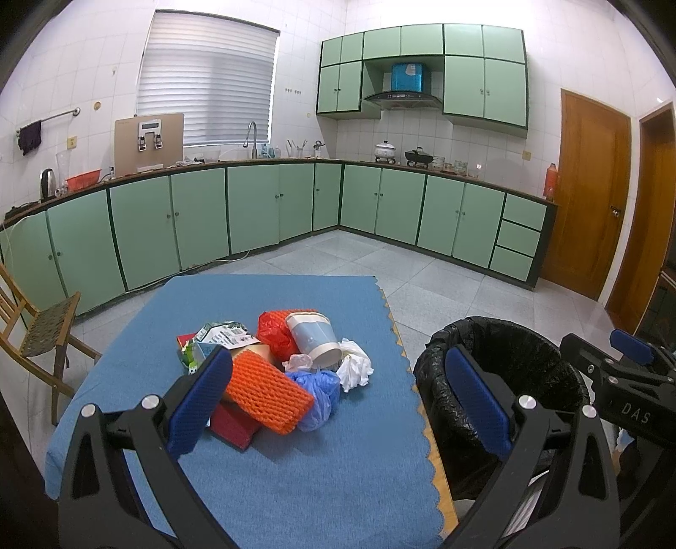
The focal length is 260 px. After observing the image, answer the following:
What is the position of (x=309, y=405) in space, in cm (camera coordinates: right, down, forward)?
(-3.5, 14.1, 25.9)

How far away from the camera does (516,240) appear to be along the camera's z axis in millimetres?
1779

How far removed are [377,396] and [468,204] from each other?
207.3 centimetres

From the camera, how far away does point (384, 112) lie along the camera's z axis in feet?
8.587

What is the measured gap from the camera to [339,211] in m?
2.829

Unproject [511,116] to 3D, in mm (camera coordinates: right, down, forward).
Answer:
(1431, -1351, 1513)

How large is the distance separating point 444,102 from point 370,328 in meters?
2.324

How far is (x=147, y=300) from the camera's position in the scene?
133.3 cm

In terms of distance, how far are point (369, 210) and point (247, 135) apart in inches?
56.44

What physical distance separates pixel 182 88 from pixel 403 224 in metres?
2.430

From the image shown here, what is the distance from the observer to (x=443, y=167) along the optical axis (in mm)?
2112

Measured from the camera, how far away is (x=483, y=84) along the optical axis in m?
1.529

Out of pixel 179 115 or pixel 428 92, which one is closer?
pixel 179 115

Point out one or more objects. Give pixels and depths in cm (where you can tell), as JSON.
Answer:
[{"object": "blue tablecloth", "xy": [296, 486], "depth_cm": 21.1}, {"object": "wooden chair", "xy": [38, 334]}, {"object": "blue plastic bag", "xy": [319, 393], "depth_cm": 28.0}, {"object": "printed carton", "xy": [220, 338]}, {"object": "orange foam net", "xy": [268, 393]}, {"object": "red plastic bag", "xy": [275, 334], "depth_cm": 35.5}]

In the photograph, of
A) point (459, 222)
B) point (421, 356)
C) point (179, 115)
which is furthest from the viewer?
point (459, 222)

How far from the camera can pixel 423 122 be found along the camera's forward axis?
2391 mm

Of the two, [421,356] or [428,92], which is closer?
[421,356]

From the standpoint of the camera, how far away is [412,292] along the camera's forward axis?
1699 mm
